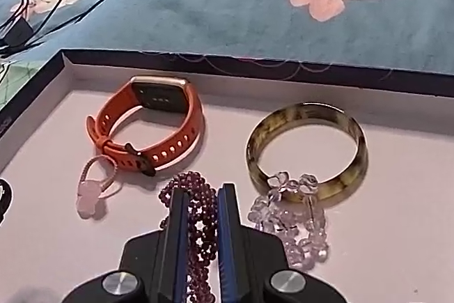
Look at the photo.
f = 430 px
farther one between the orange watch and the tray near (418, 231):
The orange watch
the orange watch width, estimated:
6.2 cm
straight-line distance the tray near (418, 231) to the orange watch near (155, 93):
16.9 cm
